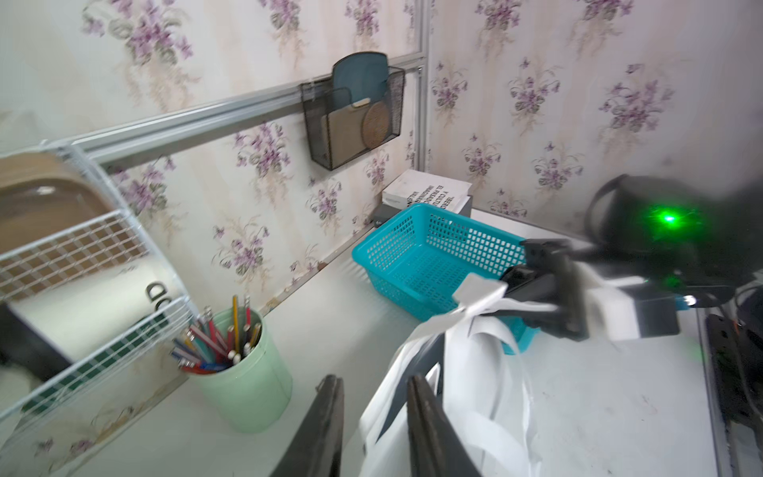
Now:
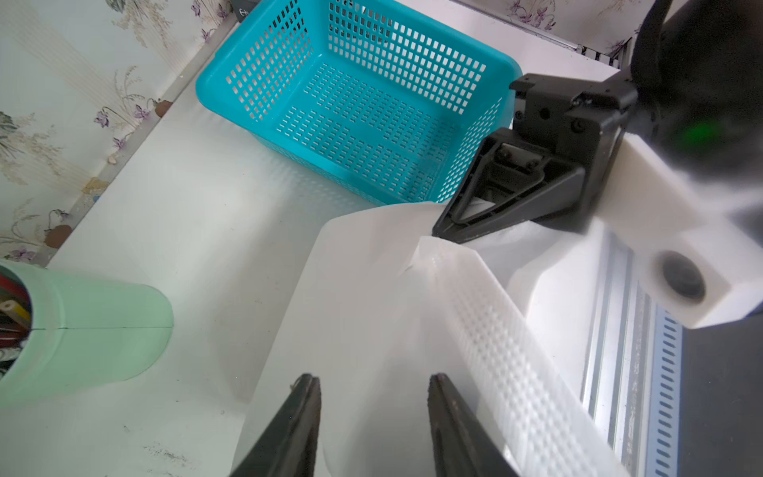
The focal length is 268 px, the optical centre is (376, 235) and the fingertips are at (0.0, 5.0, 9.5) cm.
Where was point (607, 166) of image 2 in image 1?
[573, 275]
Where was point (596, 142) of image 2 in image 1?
[554, 259]
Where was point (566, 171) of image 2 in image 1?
[544, 274]
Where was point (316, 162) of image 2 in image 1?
[409, 293]
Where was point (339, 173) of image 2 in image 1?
[421, 299]
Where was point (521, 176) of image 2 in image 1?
[524, 280]
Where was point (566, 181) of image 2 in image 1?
[547, 280]
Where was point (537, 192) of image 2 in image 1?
[532, 285]
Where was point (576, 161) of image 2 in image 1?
[549, 271]
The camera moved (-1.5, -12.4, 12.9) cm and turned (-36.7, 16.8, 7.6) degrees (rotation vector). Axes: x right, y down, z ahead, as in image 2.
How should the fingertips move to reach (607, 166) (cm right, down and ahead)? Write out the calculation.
In image 1: (573, 275)
Lens distortion: small
Corrected for the turn = (573, 275) rotated by (36.7, -16.8, -7.6) degrees = (479, 76)
Shift in x = 479 − 607 = -128 px
Pixels from centre = 479 − 376 = 103 px
Depth = (focal length × move right − pixels from centre × move ahead) / shift = (268 × (-1.5) − 103 × 12.9) / (-128) = (-402 − 1328.7) / (-128) = -1730.7 / (-128) = 13.5 cm
Right of the camera ≈ 11.7 cm
Down from the camera ≈ -3.2 cm
Offset = (right, down, depth) − fingertips = (11.7, -3.2, 13.5) − (0.0, 5.0, 9.5) = (11.7, -8.2, 4.0) cm
Between the fingers? no
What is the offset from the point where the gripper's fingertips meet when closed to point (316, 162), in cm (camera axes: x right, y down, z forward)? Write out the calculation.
In image 1: (409, 293)
Lens distortion: small, but non-square pixels can throw off triangulation
Depth ≈ 29.6 cm
Right of the camera ≈ -6.6 cm
Down from the camera ≈ -7.5 cm
Offset = (right, down, depth) − fingertips = (-6.6, -7.5, 29.6) − (0.0, 5.0, 9.5) = (-6.6, -12.5, 20.1) cm
Between the fingers? no
